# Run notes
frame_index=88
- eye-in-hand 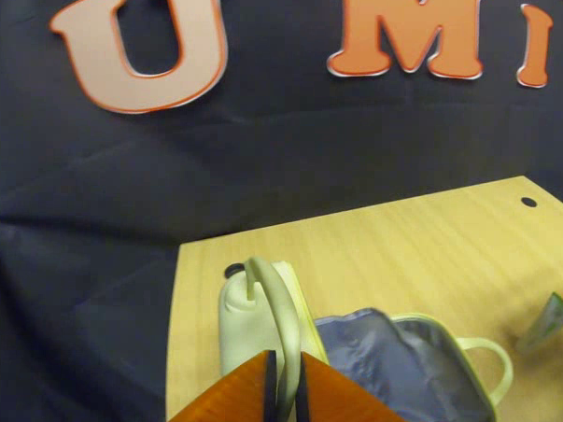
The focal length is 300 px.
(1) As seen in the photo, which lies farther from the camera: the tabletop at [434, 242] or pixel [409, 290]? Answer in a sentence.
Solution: I'd go with the tabletop at [434, 242].
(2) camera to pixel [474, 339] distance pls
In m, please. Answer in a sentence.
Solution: It's about 0.314 m away.
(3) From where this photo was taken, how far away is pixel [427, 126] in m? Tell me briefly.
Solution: Around 0.563 m.
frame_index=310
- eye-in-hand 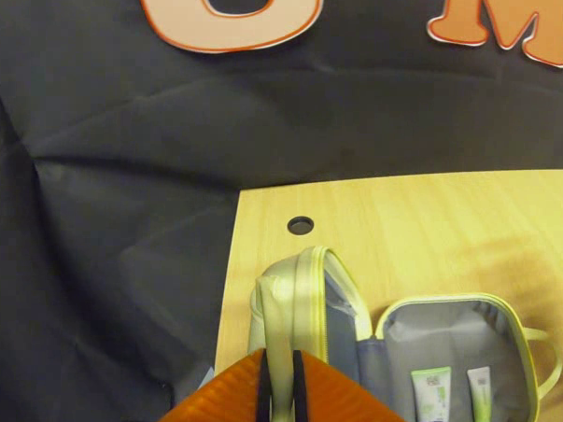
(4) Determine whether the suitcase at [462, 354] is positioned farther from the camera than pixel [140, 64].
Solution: No
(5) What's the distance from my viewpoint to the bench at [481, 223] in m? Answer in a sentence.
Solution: That's 0.540 m.
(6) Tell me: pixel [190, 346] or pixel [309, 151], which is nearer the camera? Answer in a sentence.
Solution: I'd say pixel [309, 151].
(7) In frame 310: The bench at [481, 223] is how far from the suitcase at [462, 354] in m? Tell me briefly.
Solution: Straight line: 0.331 m.
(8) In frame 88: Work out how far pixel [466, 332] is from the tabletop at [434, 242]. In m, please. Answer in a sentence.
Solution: The distance is about 0.216 m.
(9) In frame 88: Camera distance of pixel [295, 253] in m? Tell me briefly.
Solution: Looks like 0.557 m.
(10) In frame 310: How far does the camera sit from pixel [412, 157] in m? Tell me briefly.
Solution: 0.606 m from the camera.
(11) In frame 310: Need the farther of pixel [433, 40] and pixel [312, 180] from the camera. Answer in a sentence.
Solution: The more distant is pixel [312, 180].
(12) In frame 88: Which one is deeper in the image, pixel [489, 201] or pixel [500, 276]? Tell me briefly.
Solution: Pixel [489, 201].
